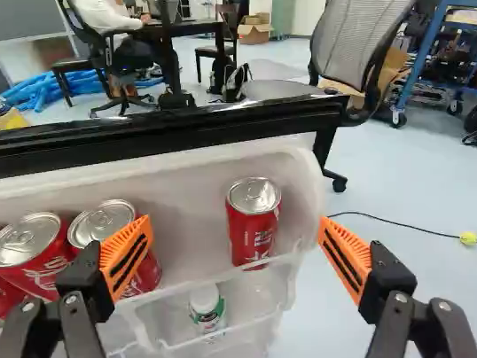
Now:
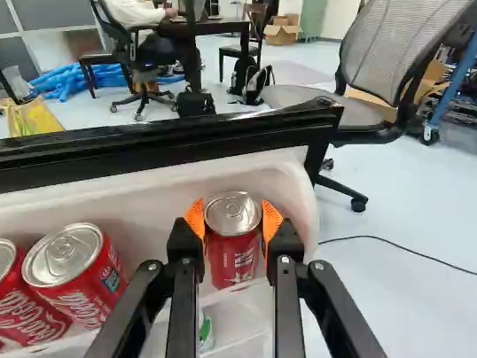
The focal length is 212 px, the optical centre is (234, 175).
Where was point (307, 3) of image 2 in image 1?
[276, 2]
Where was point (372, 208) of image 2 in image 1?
[351, 187]
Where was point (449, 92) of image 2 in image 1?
[412, 78]
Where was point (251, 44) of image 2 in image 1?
[226, 44]
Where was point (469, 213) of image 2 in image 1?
[437, 184]
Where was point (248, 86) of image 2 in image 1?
[227, 84]
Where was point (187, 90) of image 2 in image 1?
[168, 92]
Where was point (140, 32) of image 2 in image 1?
[115, 36]
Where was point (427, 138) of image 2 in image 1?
[396, 122]
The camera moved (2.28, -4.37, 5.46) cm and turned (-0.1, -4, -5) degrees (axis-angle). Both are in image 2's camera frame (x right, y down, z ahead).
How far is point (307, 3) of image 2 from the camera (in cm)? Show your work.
In image 1: (276, 2)
Lens distortion: small
Corrected for the turn = (276, 2) rotated by (0.1, 4, 5) degrees = (307, 3)
Disparity in x = 307 - 307 = 0 px, too small to triangulate
Estimated depth ~ 530.6 cm
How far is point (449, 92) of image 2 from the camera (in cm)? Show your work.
In image 1: (412, 78)
Lens distortion: too large to triangulate
Estimated depth ~ 156.9 cm
